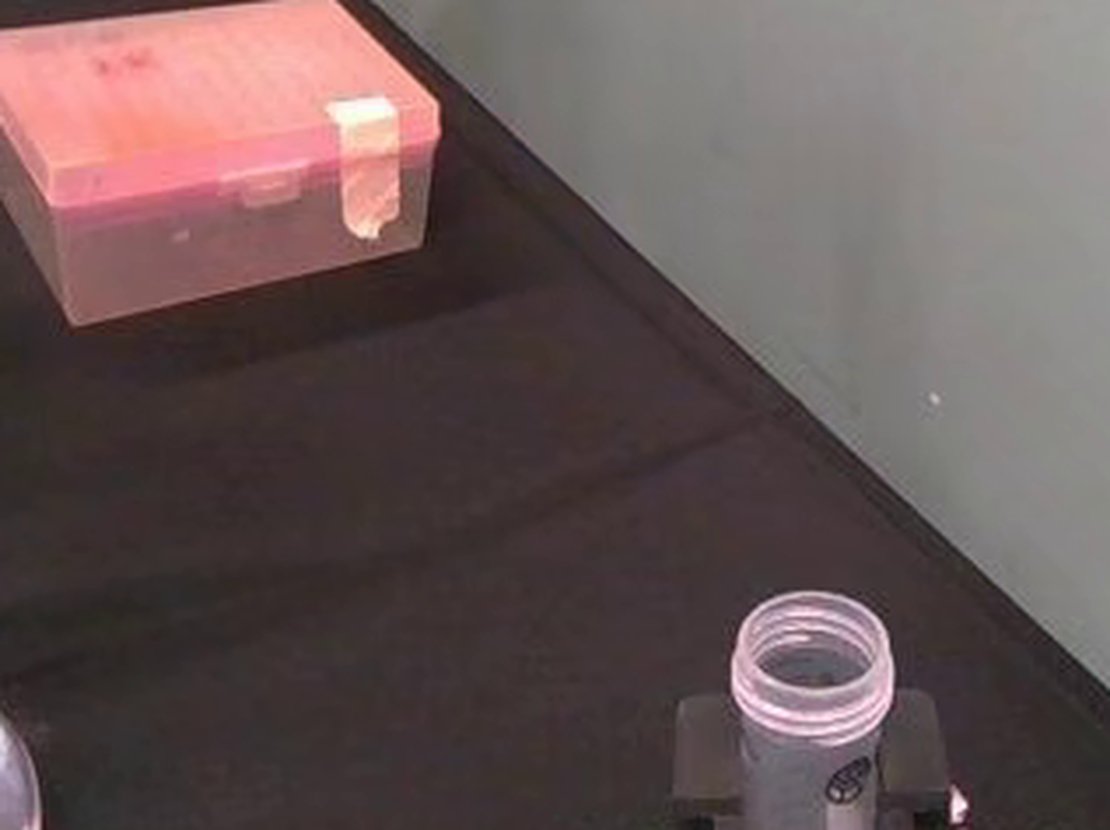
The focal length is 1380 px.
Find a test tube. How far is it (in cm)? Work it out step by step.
Location: (814, 681)
Edge pixels: (744, 803), (873, 803)
Apparent size = 873 - 744 = 129 px
Physical size ~ 1.4 cm
Depth = focal length * physical size / apparent size = 1380 * 1.4 / 129 = 15.0 cm
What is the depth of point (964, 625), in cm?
36.8
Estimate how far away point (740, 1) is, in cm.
95.8
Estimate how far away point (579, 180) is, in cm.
117.9
